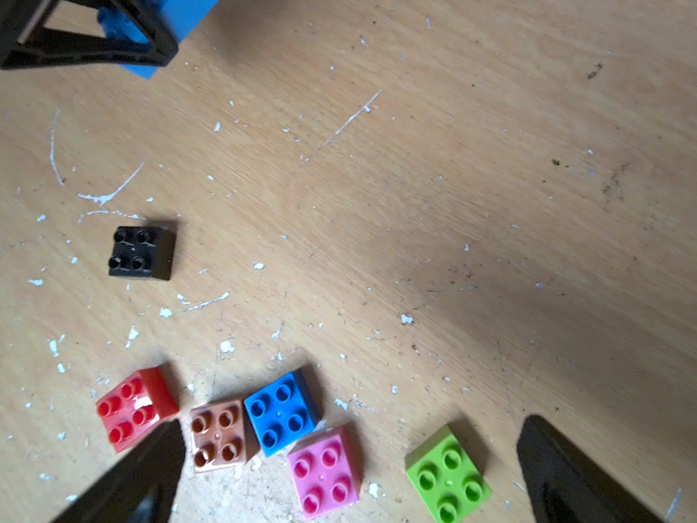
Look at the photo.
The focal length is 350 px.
### Would a ruler show the pink brick at (326, 469) as wider than 2 cm? Return a boolean.
True

### What's the 3D distance the brown-orange at (218, 434) to the red brick at (135, 408)?
5.4 cm

